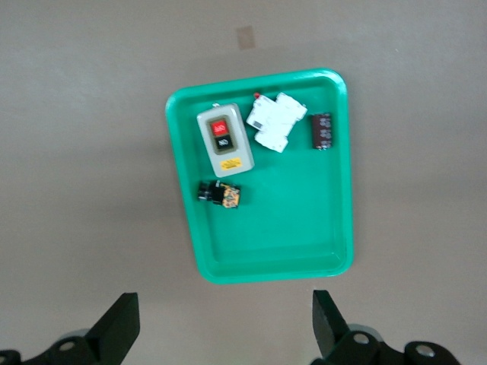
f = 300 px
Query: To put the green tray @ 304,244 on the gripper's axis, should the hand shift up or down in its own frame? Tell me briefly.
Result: You'd move down.
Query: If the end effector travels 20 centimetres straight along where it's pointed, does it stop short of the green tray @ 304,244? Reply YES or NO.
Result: YES
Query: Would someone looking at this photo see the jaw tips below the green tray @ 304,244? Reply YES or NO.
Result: YES.
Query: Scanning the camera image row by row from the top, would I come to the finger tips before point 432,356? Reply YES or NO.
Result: YES.
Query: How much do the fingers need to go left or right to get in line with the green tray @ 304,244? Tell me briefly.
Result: 11.2 centimetres right, approximately.
